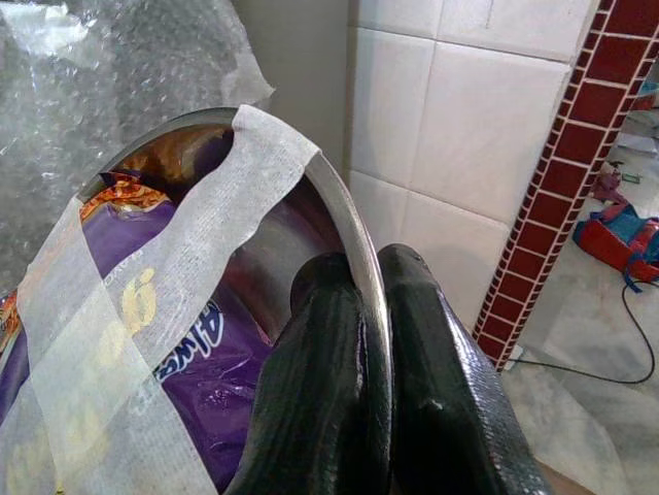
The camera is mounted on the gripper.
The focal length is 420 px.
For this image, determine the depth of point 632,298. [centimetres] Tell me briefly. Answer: Point 632,298 has a depth from the camera of 113.7 cm.
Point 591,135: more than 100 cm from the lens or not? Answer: No.
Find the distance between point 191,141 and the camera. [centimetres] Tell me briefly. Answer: Point 191,141 has a depth from the camera of 14.2 cm.
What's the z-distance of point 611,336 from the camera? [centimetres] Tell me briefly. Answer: The z-distance from the camera to point 611,336 is 103.6 cm.
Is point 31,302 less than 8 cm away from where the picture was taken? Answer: No.
